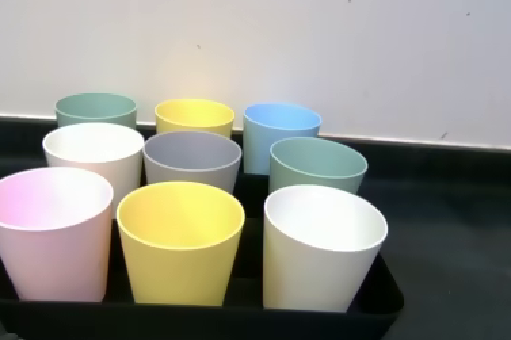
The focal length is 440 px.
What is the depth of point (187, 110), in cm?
47.3
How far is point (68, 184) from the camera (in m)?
0.296
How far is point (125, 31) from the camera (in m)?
0.462
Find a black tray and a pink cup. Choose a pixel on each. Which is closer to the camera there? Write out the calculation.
Black tray: pixel (197, 327), depth: about 28.1 cm
Pink cup: pixel (46, 230), depth: about 24.1 cm
Depths: 24.1 < 28.1
Closer to the camera: pink cup
